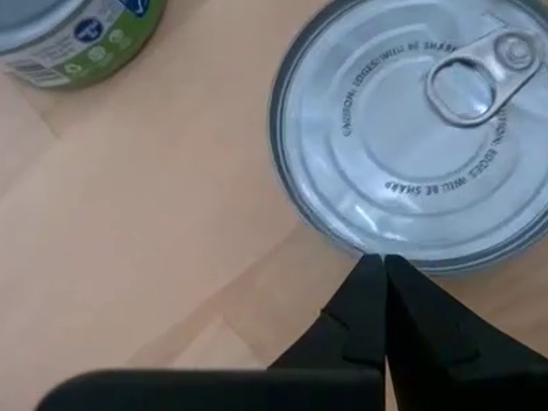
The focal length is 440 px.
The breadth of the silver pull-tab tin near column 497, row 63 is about 1.9 cm.
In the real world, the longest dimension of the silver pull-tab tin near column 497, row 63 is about 3.3 cm.
